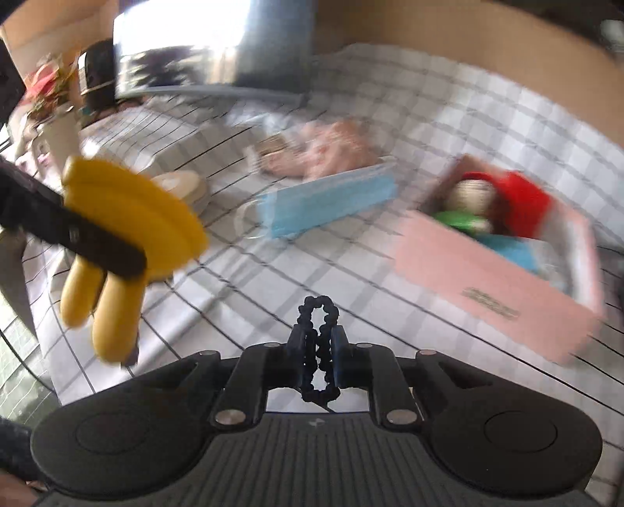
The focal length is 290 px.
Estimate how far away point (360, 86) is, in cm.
39.2
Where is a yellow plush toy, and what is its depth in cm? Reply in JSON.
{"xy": [117, 199], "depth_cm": 10.4}
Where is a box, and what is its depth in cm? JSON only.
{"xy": [440, 259], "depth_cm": 22.2}
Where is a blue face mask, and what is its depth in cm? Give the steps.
Position in the image: (291, 210)
Opposite edges: (312, 181), (324, 223)
Apparent size = √((324 − 312)² + (223 − 181)²) = 44 px
True size ≈ 4.8 cm
Depth = focal length × true size ÷ apparent size = 290 × 4.8 ÷ 44 = 31.6 cm
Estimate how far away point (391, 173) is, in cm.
35.9
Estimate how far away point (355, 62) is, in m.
0.388
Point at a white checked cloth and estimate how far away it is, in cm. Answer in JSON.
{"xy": [428, 110], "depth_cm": 34.8}
